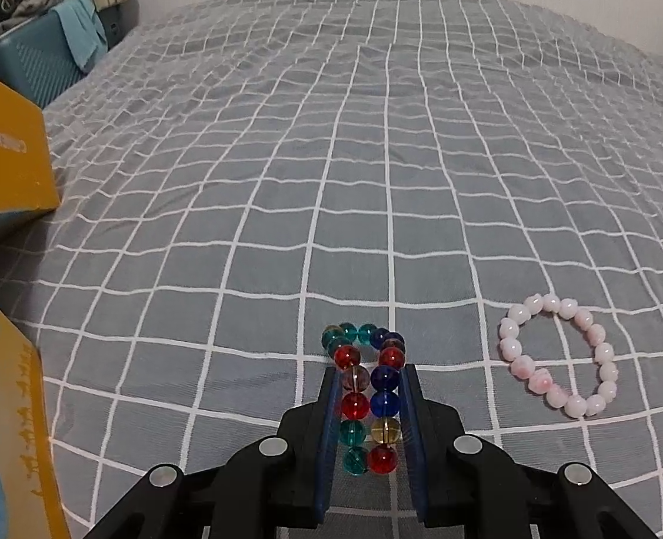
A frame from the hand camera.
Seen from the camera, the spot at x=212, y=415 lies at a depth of 15.7 centimeters.
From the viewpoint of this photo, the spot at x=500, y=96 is 41.6 centimeters away.
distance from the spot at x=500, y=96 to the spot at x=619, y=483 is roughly 46.9 centimeters
